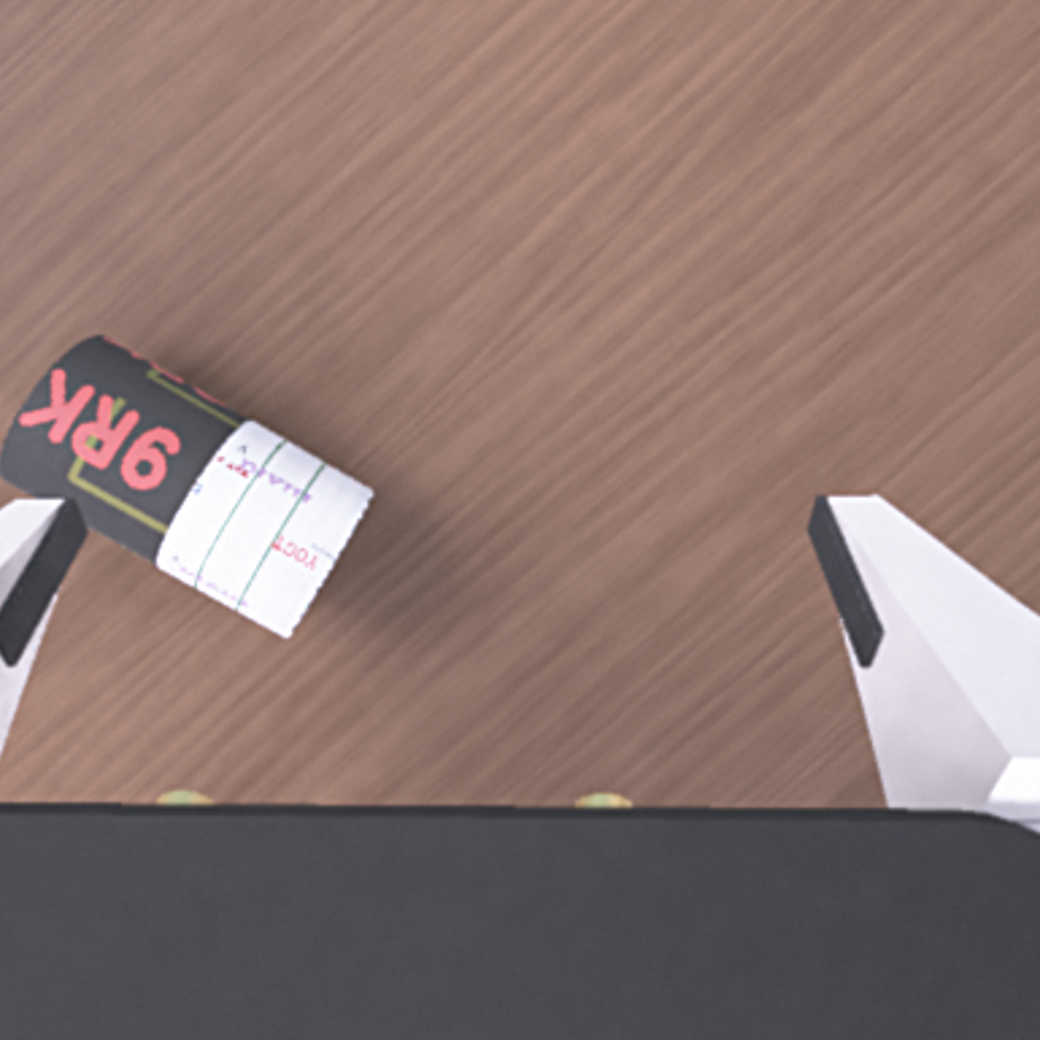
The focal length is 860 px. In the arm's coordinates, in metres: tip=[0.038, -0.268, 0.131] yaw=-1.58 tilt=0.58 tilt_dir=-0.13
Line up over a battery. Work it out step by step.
Battery: at (182, 482)
Spot straight below the gripper: (441, 456)
Gap right in the picture ~ -0.046 m
Gap up in the picture ~ 0.000 m
Picture right, in the arm's axes = (cos(yaw), sin(yaw)) = (cos(-1.58), sin(-1.58)) = (-0.009, -1.000)
Picture up, in the arm's axes = (-sin(yaw), cos(yaw)) = (1.000, -0.009)
Move = gap right * picture right + gap up * picture up = -0.046 * (-0.009, -1.000) + 0.000 * (1.000, -0.009) = (0.000, 0.046) m
Target = tip + move = (0.038, -0.268) + (0.000, 0.046) = (0.038, -0.222) m
Length of the move = sqrt(0.000**2 + 0.046**2) = 0.046 m
Lined up before the move (within 0.02 m)? 0.046 >= 0.02, so no
